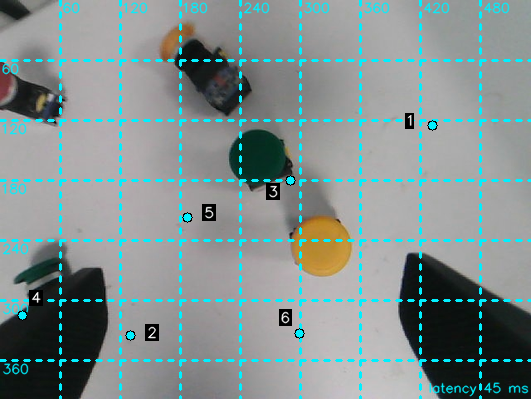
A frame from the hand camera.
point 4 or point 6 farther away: point 6
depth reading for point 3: 349 mm
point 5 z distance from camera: 358 mm
